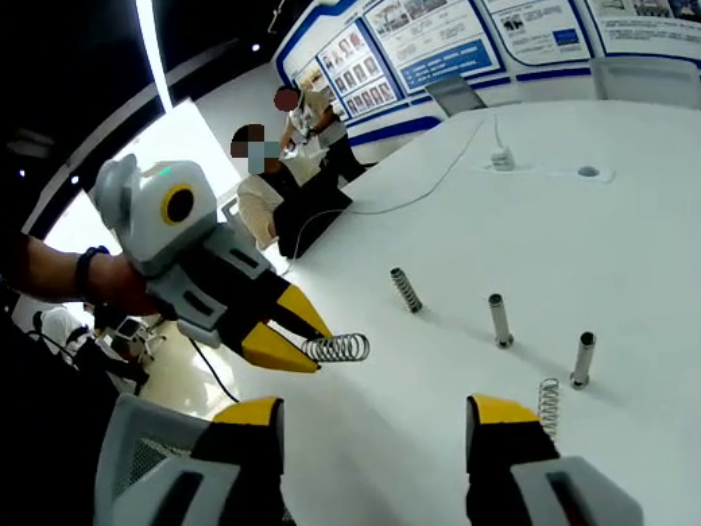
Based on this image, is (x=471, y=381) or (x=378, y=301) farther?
(x=378, y=301)

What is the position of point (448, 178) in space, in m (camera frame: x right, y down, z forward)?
(0.200, -0.177, 0.546)

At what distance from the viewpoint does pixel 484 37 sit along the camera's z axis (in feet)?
4.763

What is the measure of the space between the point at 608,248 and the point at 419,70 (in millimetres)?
2684

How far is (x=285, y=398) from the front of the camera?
301mm

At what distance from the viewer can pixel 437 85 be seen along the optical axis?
5.359 ft

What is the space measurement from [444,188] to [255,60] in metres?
5.050

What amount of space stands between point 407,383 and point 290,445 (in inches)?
5.43

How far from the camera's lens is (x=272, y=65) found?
3980mm

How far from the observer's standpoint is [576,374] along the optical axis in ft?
0.467

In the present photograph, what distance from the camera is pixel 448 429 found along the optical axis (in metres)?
0.184

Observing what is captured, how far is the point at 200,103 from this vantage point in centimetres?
347.9

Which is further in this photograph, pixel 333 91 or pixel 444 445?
pixel 333 91

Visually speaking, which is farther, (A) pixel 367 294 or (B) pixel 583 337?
(A) pixel 367 294

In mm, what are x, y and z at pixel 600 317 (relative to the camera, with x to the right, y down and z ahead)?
(214, 47, 170)

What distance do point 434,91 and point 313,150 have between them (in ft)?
3.817

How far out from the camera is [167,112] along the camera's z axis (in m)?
3.142

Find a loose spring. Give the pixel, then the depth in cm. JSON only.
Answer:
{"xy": [546, 405], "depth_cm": 15.1}
